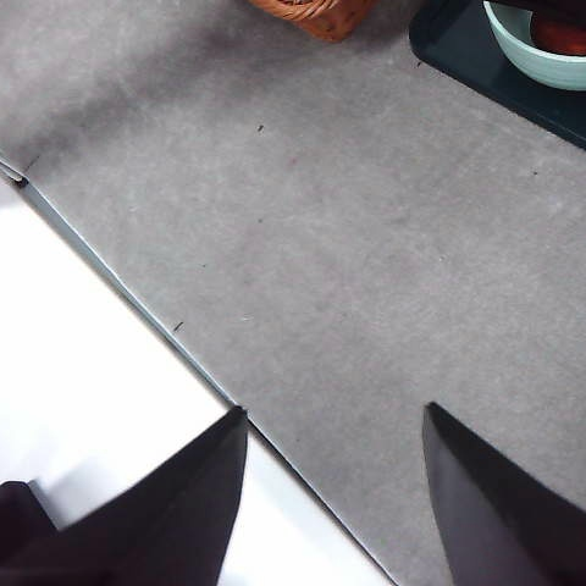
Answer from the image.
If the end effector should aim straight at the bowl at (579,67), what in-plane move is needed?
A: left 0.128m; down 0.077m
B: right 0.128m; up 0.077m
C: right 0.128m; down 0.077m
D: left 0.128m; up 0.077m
B

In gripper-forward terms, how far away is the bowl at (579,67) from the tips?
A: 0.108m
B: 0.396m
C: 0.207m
C

